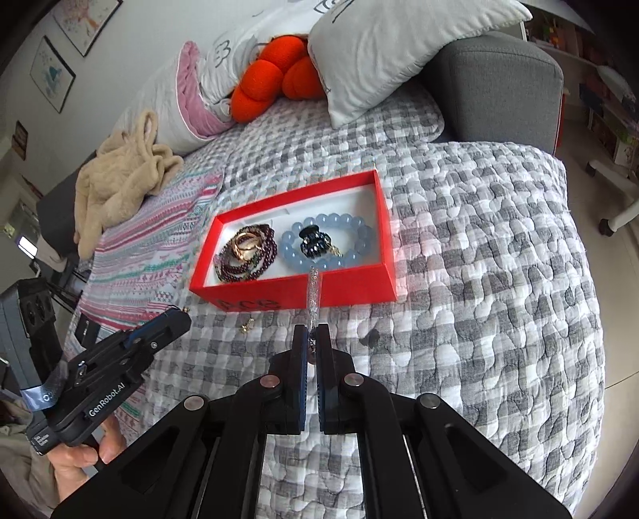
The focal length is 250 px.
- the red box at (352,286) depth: 6.7 inches
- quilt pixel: (479,279)
